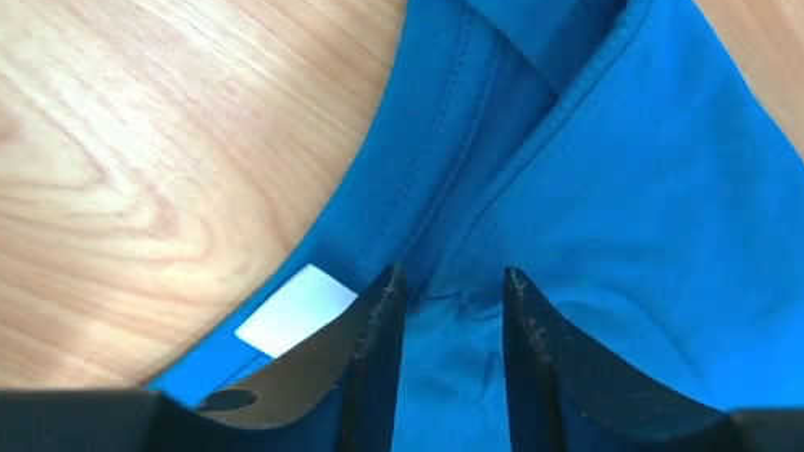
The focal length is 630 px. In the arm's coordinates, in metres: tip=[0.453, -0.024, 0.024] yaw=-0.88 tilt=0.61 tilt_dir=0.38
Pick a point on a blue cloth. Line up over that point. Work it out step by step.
Blue cloth: pixel (569, 131)
Going straight down, the gripper lands at: (447, 278)
Gap right in the image ≈ 0.028 m
Gap up in the image ≈ 0.037 m
Image right, in the arm's axes = (cos(yaw), sin(yaw)) = (cos(-0.88), sin(-0.88)) = (0.637, -0.771)
Image up, in the arm's axes = (-sin(yaw), cos(yaw)) = (0.771, 0.637)
Move = gap right · image right + gap up · image up = 0.028 · (0.637, -0.771) + 0.037 · (0.771, 0.637) = (0.046, 0.002) m
Goal = tip + move = (0.453, -0.024) + (0.046, 0.002) = (0.499, -0.022) m
Length of the move = √(0.046² + 0.002²) = 0.046 m
Lined up before the move (within 0.02 m)? 0.046 ≥ 0.02, so no
